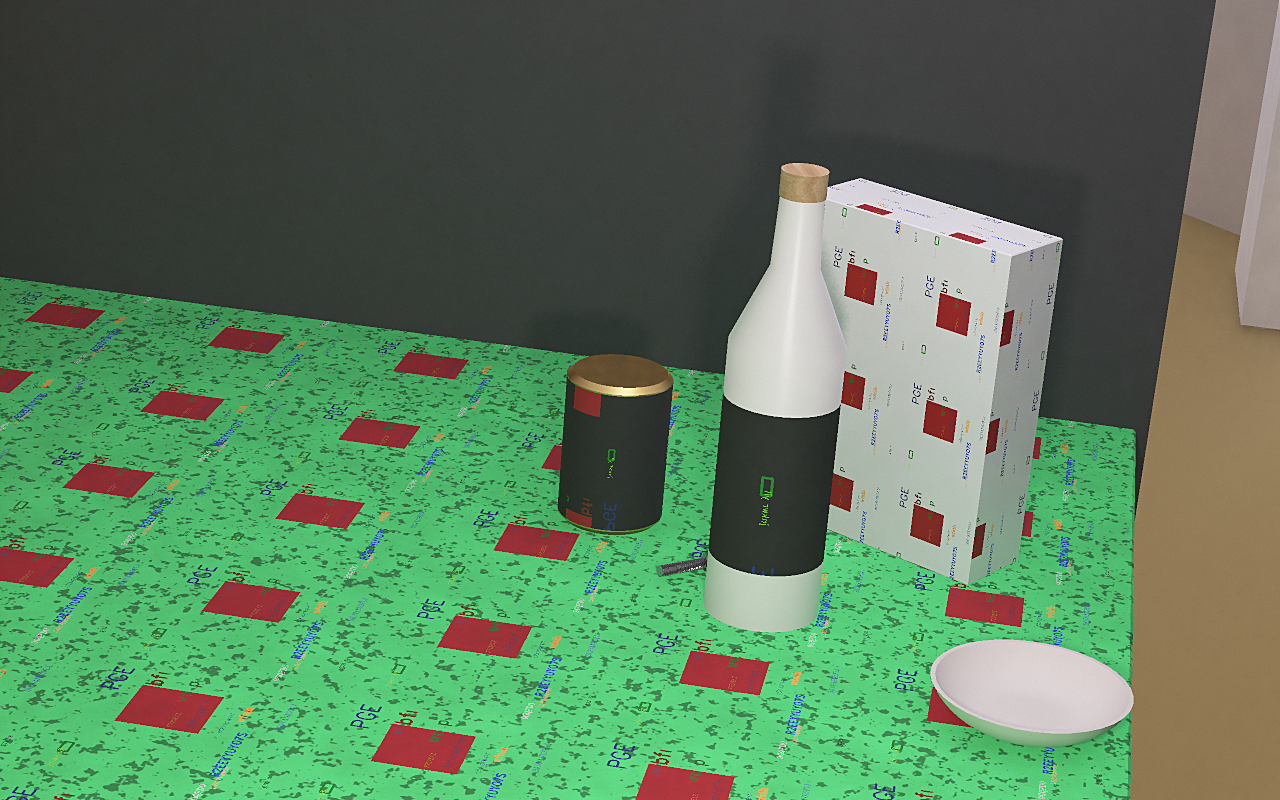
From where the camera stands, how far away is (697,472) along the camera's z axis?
6.474ft

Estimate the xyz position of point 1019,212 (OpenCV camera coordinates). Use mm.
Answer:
(297, -147, 2083)

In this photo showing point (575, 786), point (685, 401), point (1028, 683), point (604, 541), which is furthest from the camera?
point (685, 401)

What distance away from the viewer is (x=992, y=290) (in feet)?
5.747

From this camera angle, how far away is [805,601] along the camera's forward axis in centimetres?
173.3

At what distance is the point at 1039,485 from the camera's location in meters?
2.001

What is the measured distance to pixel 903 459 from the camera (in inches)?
72.14

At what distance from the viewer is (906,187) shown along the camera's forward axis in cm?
209.2

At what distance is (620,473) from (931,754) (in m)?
0.347

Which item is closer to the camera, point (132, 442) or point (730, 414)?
point (730, 414)

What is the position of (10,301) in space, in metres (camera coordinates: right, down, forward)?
(-0.521, -0.082, 2.205)

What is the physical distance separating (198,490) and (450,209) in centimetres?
39.9

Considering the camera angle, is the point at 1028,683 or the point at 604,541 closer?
the point at 1028,683

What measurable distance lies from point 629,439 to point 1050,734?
395mm

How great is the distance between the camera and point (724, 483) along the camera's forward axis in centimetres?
171.1

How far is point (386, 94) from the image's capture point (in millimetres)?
2143

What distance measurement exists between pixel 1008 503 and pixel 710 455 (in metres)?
0.268
